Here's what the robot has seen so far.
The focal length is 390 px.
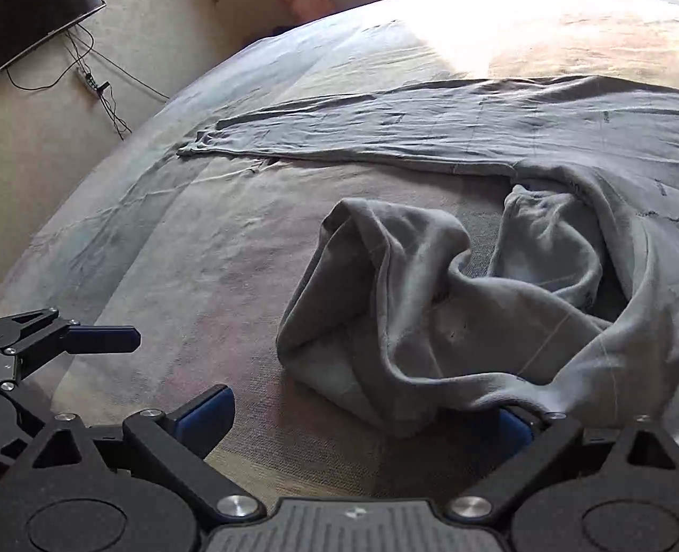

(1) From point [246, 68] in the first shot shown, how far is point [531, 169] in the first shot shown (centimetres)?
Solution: 104.4cm
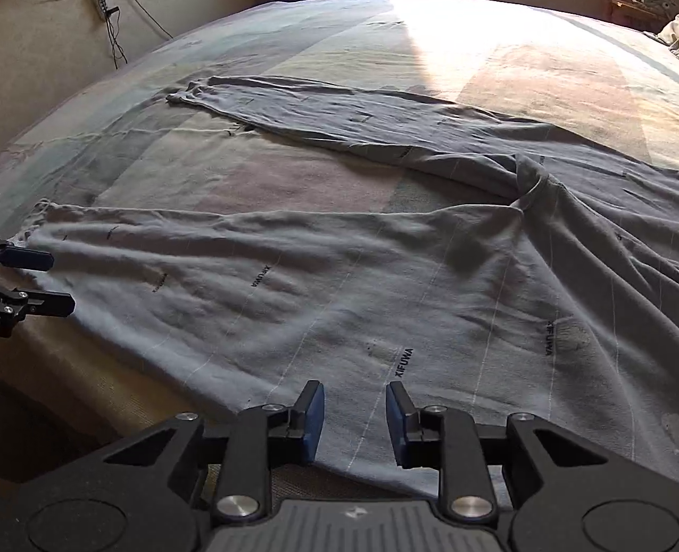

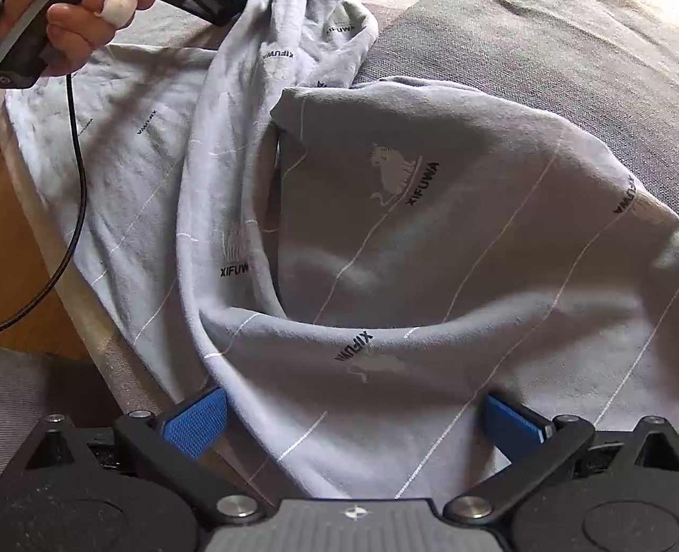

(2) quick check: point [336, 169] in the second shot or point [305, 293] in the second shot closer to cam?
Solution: point [305, 293] in the second shot
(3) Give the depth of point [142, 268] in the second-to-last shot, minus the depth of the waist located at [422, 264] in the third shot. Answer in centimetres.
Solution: 14.9cm
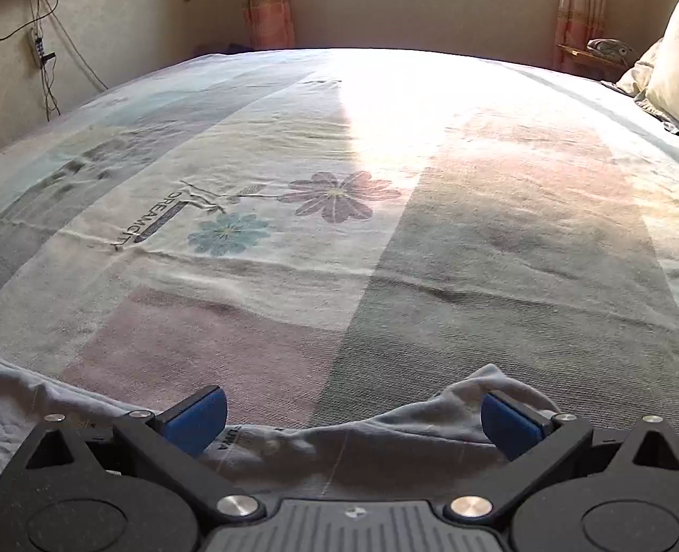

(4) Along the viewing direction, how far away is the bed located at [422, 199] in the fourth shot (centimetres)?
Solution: 35.3cm
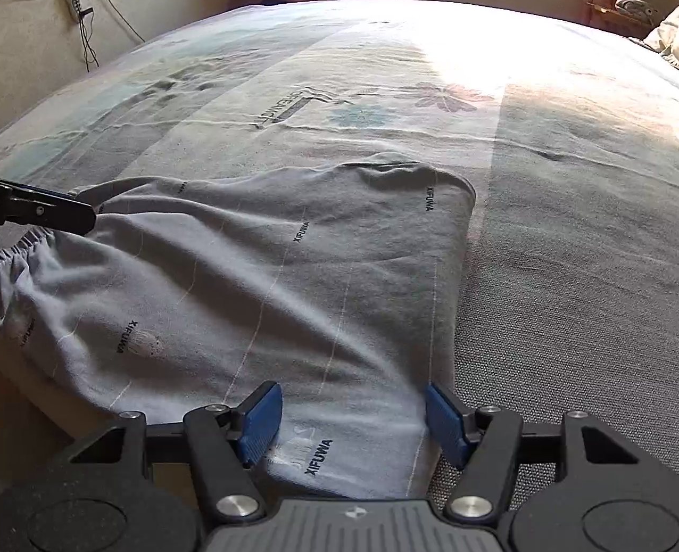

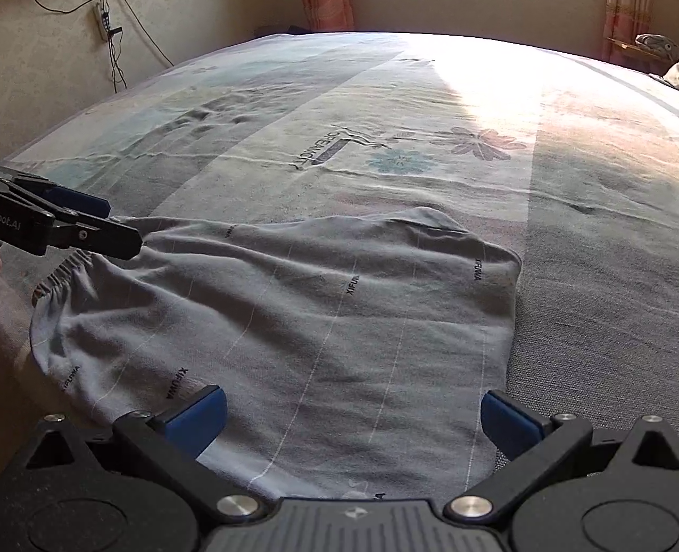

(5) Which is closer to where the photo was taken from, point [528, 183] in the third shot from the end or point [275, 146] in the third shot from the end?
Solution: point [528, 183] in the third shot from the end
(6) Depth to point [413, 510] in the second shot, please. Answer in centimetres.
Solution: 5.4cm
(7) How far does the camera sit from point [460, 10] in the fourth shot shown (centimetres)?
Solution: 188.2cm
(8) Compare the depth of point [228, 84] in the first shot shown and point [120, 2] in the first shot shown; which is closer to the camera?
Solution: point [228, 84] in the first shot shown
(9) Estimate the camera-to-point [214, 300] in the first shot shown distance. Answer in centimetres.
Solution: 29.0cm
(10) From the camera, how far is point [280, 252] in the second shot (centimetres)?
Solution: 27.9cm
